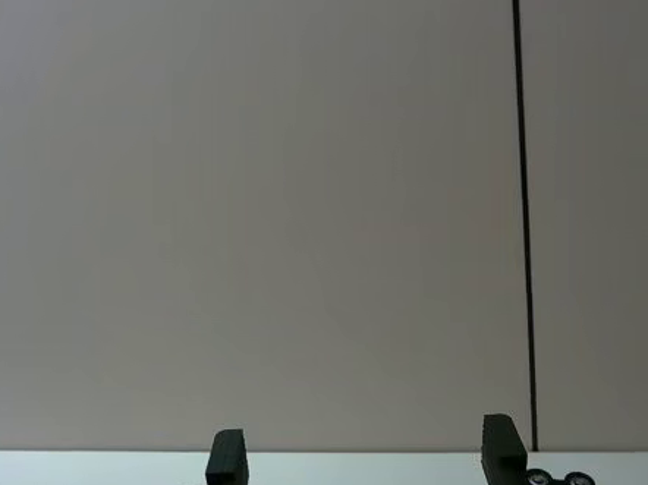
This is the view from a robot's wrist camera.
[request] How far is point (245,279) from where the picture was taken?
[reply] The depth is 46.5 cm.
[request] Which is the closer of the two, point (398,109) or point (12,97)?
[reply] Point (398,109) is in front.
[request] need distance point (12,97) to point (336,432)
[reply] Looks like 37.5 cm.
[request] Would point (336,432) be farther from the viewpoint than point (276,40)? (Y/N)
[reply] Y.
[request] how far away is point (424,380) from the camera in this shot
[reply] About 45.9 cm.
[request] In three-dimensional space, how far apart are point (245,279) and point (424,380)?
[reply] Looks like 16.5 cm.
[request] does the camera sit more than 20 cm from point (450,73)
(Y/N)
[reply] Y.
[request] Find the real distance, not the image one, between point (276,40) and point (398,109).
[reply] approx 9.3 cm
